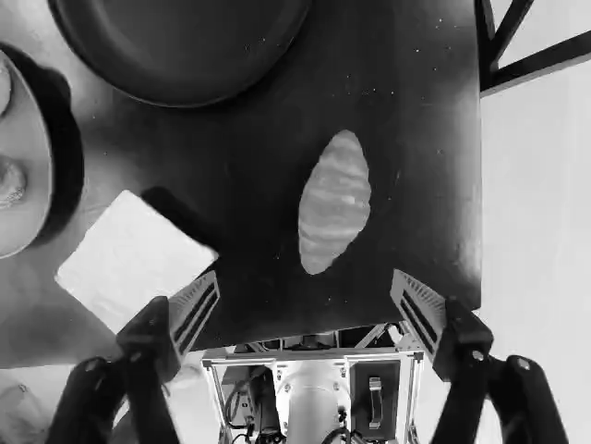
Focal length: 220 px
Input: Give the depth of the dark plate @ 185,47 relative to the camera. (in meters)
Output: Approx. 0.201 meters
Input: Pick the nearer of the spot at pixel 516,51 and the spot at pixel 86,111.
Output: The spot at pixel 86,111
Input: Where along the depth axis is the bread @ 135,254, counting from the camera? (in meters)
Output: Approx. 0.225 meters
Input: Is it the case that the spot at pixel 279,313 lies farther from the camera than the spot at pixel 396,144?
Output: Yes
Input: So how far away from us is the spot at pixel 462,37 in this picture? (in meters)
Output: Approx. 0.194 meters
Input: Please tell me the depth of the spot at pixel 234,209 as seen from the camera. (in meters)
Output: Approx. 0.243 meters
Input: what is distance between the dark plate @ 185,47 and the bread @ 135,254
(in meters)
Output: Approx. 0.207 meters
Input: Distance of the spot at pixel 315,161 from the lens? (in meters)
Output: Approx. 0.228 meters
